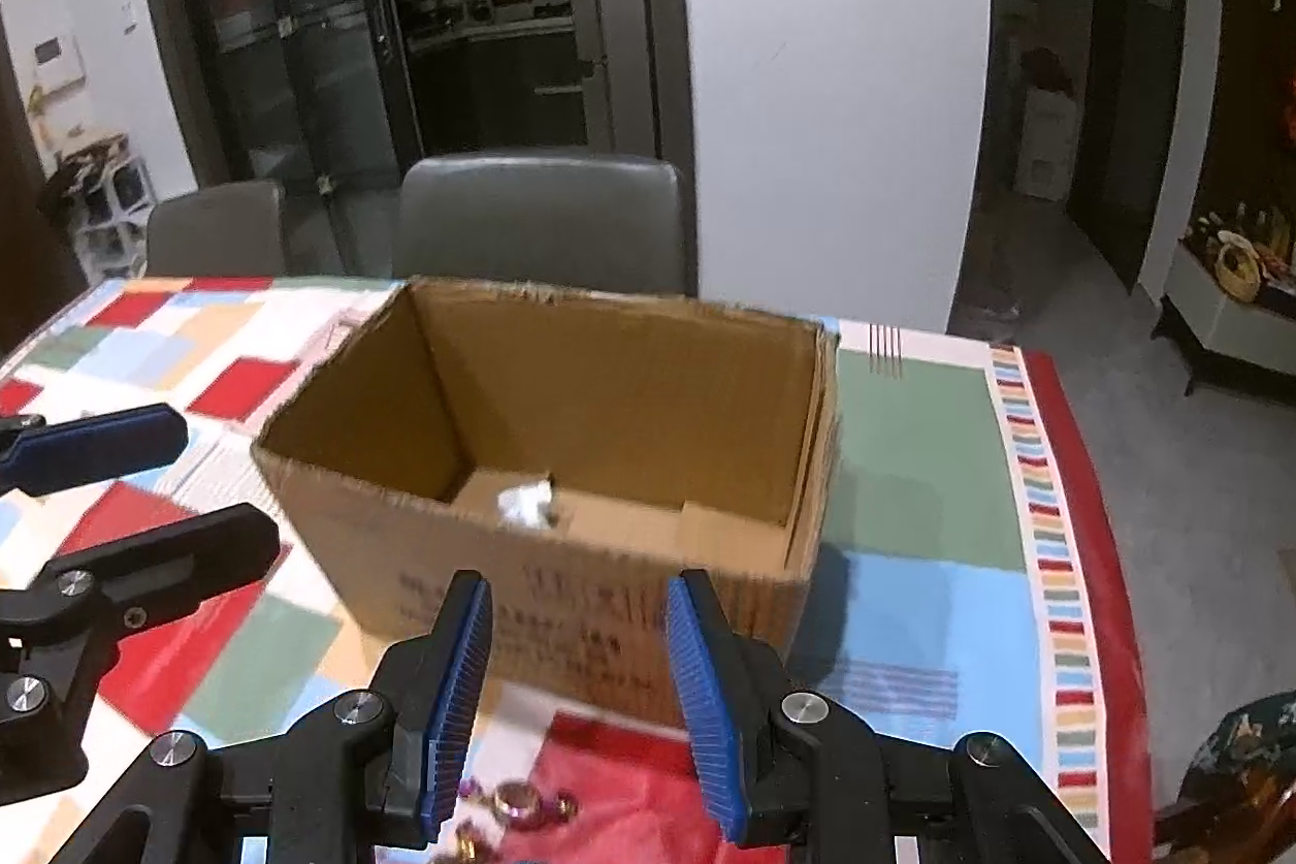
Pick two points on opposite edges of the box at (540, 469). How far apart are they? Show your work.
Actual size ~ 19.6 cm
Endpoints: (500, 675), (576, 291)
Size in the image = sqrt((576 - 500)**2 + (675 - 291)**2) = 391 px
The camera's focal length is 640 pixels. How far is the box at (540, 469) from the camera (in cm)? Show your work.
Depth = focal length * actual size / size in the image = 640 * 19.6 / 391 = 32.1 cm
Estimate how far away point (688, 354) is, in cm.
31.1
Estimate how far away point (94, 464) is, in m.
0.14
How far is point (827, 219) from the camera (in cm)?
121.6
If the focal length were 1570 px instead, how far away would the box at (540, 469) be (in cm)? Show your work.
Depth = focal length * actual size / size in the image = 1570 * 19.6 / 391 = 78.7 cm
